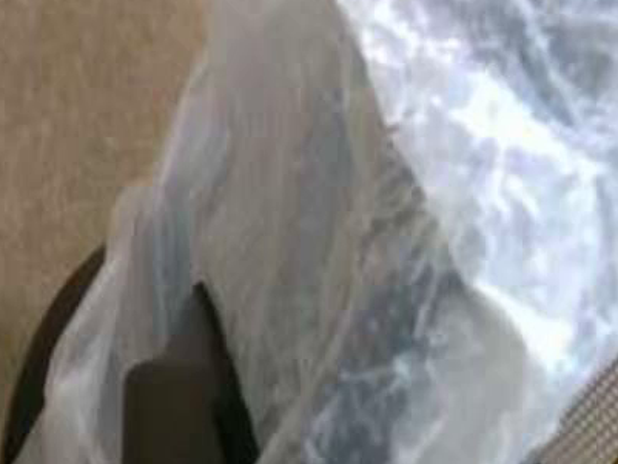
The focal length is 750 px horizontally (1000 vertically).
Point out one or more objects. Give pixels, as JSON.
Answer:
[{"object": "bag", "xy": [460, 176]}]

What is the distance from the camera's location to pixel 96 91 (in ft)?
1.506

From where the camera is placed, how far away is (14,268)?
0.395 metres

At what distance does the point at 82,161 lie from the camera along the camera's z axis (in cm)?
44.0

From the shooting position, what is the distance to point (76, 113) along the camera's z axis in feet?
1.463

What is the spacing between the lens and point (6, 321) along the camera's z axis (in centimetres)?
38.5

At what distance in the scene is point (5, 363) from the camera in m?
0.378

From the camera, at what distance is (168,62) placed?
49.8 centimetres

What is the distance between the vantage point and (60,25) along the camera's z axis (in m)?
0.457
